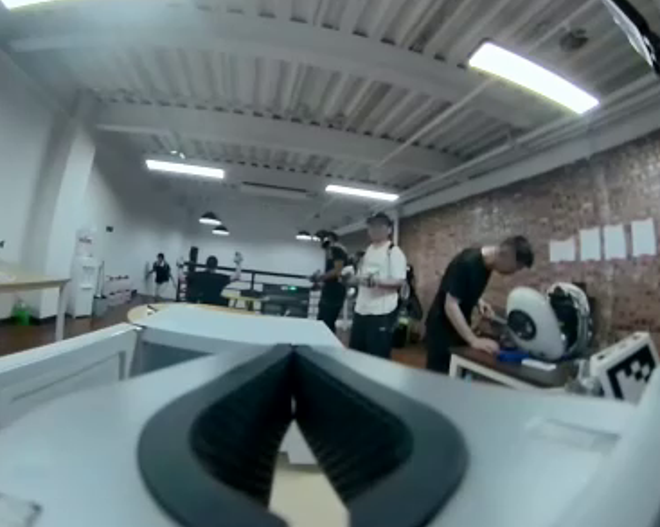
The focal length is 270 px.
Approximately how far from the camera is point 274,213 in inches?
183.67

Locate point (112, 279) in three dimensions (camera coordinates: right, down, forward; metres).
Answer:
(-3.586, 0.403, 3.690)

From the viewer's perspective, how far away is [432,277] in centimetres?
435.3

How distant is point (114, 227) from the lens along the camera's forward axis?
137.63 inches

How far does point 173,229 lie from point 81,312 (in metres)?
2.050

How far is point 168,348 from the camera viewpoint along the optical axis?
0.486 meters

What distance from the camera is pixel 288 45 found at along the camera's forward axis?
1.444m

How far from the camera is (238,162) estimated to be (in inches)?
168.13

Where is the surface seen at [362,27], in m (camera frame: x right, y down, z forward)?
(0.302, -1.673, 1.530)

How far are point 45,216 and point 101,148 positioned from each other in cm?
141.7

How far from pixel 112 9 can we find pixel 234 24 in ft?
3.312

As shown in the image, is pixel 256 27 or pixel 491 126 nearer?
pixel 256 27

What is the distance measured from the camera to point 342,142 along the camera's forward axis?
10.101ft

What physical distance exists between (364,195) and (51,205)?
4040 mm

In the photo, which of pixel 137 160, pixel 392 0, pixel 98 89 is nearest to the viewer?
pixel 392 0

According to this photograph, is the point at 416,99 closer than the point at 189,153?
Yes

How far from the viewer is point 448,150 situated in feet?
11.388

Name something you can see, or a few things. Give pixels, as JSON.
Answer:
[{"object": "microwave", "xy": [232, 333]}]
